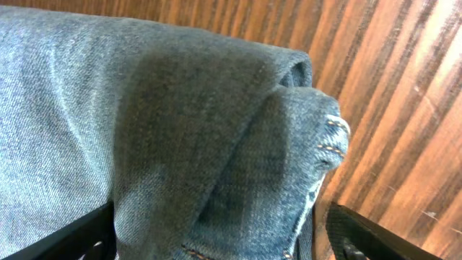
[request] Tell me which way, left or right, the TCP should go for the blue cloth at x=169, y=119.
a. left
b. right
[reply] a
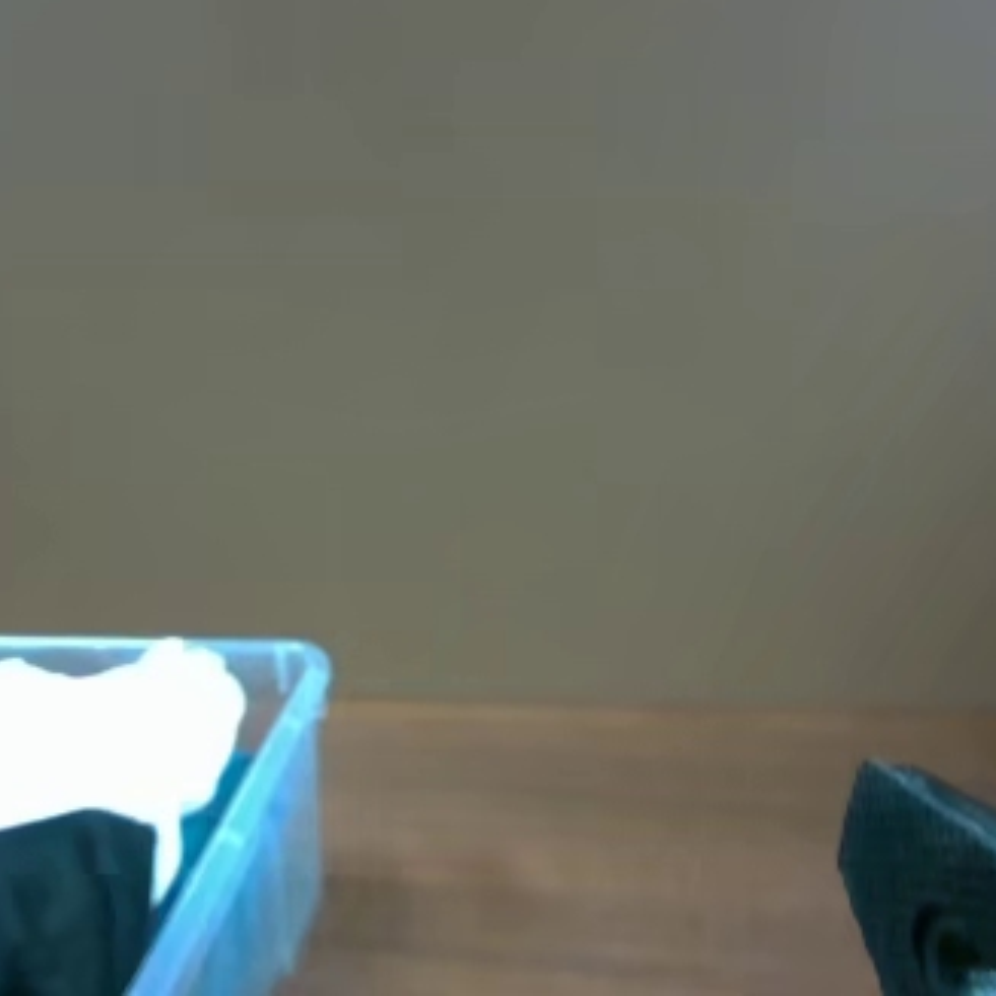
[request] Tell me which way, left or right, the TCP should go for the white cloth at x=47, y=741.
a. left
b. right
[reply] a
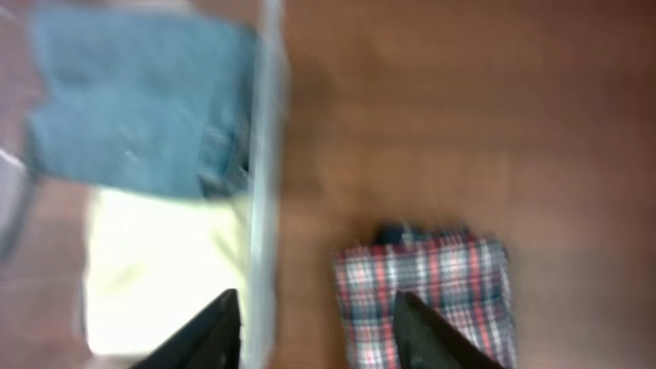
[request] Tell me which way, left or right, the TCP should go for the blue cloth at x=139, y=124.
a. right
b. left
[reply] b
